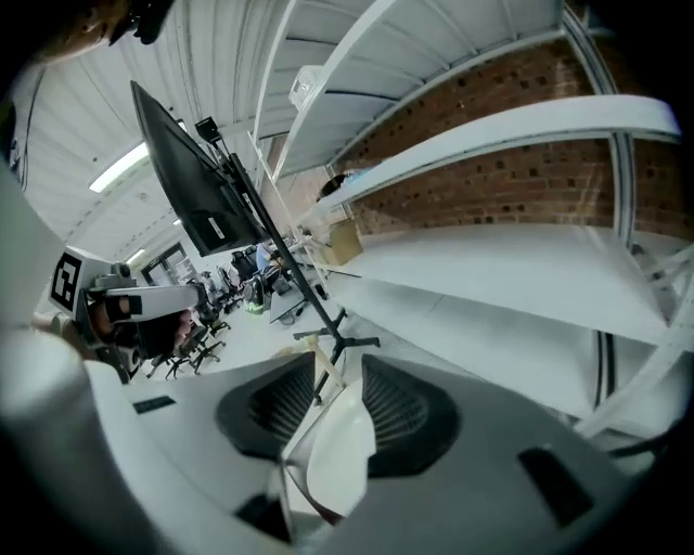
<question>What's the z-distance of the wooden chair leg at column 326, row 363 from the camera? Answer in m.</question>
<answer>0.478 metres</answer>
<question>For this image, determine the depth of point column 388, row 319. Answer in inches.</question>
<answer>42.6 inches</answer>
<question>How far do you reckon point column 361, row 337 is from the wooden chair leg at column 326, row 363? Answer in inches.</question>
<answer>33.5 inches</answer>
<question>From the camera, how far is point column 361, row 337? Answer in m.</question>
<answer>1.271 metres</answer>
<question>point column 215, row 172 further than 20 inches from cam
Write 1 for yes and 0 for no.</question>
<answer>1</answer>
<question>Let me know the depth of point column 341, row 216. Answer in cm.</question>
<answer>188.5 centimetres</answer>
